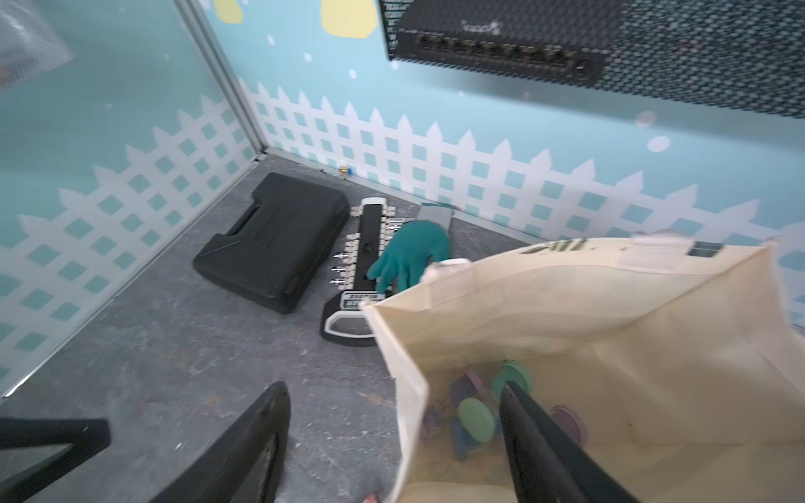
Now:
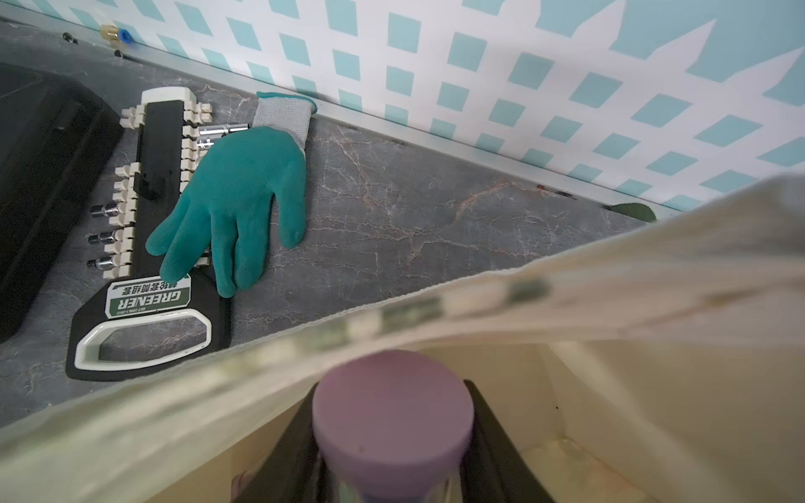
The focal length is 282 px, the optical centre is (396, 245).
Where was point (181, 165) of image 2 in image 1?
[380, 236]
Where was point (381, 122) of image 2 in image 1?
[490, 223]
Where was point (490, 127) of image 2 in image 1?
[566, 231]
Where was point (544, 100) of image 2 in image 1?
[603, 217]
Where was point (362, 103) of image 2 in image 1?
[479, 212]
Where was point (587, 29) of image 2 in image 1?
[623, 183]
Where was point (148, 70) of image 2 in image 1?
[362, 188]
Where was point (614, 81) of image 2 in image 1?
[648, 209]
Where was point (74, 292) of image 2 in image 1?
[320, 294]
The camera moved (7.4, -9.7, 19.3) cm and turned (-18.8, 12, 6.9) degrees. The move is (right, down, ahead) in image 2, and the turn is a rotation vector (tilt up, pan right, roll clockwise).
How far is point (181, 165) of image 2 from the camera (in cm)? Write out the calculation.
Same point in image 1: (380, 236)
Lens distortion: small
Without the rotation = (380, 236) rotated by (18.8, -12, -6.9) degrees = (308, 143)
Shift in x = 308 - 181 = 127 px
Pixels from centre = 308 - 396 = -88 px
Depth = (focal length * move right - pixels from centre * move ahead) / shift = (282 * 7.4 - (-88) * 19.3) / 127 = (2086.8 - (-1698.4)) / 127 = 3785.2 / 127 = 29.8 cm
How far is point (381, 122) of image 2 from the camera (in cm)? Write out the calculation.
Same point in image 1: (490, 223)
Lens distortion: small, but non-square pixels can throw off triangulation
Estimated depth: about 35.3 cm
